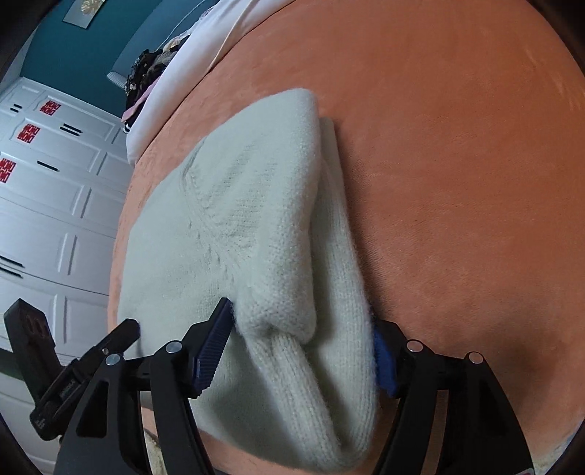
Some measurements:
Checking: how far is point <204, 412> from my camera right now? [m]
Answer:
Around 0.096 m.
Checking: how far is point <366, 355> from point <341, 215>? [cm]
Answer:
Around 6.6 cm.
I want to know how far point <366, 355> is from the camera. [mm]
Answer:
Around 81 mm.
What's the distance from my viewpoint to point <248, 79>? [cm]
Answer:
Around 32.1 cm.
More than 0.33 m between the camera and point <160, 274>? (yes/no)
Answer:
No.
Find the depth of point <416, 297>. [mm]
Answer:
Around 97 mm.
